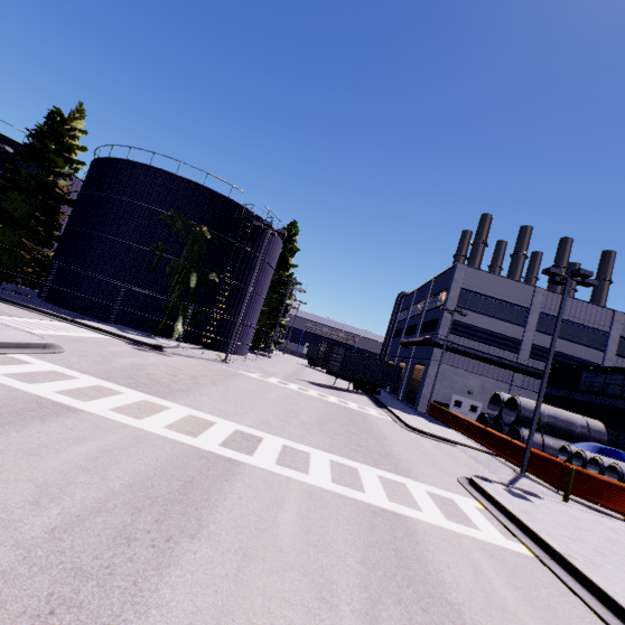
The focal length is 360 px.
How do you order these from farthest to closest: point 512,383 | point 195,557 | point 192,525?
point 512,383
point 192,525
point 195,557

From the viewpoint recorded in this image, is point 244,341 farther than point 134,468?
Yes

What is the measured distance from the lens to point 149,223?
27.2 m

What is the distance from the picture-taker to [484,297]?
3514cm

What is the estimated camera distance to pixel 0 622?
9.77ft

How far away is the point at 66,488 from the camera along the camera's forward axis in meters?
5.05

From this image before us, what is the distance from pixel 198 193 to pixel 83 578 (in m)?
28.0

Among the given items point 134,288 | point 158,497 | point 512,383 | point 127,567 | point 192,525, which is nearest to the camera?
point 127,567

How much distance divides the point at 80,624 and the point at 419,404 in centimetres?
3371

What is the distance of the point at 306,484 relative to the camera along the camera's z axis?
782 centimetres

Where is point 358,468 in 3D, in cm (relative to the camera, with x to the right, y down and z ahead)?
(134, 444, 1015)

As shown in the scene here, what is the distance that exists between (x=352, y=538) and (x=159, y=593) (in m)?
3.38

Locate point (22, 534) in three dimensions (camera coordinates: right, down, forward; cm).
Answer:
(-313, 242, 398)

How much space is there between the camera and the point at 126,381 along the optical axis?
11916 millimetres

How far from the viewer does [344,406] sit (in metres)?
22.4

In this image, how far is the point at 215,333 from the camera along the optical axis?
97.2 ft

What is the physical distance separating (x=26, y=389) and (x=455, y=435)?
22295 mm

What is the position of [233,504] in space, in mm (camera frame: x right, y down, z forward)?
(-1300, 3193, 5999)

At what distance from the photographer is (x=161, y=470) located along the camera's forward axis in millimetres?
6425

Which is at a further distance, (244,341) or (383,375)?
(383,375)

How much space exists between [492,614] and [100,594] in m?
5.15

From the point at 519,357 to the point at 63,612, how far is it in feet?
125

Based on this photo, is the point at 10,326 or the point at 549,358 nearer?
the point at 10,326
